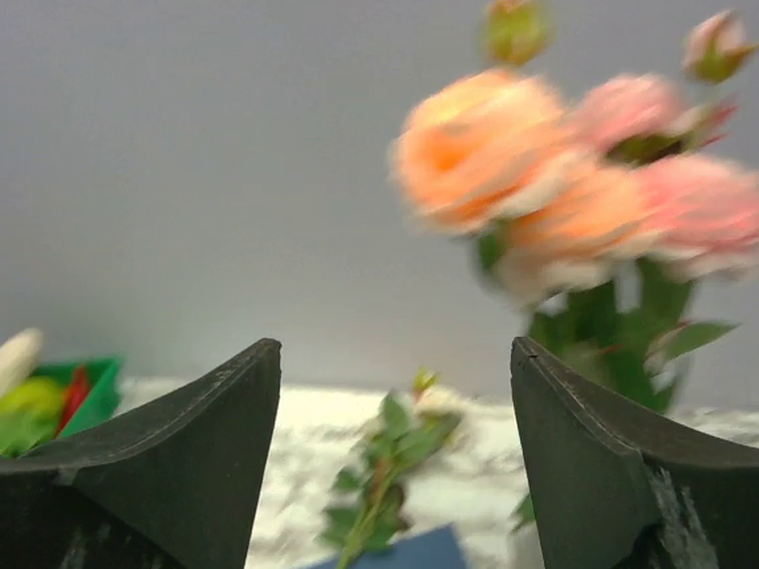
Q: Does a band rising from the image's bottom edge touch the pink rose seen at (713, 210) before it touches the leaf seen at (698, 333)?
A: no
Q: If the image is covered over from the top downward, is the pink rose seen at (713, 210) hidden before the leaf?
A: yes
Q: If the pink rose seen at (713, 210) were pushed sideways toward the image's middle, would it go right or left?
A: left
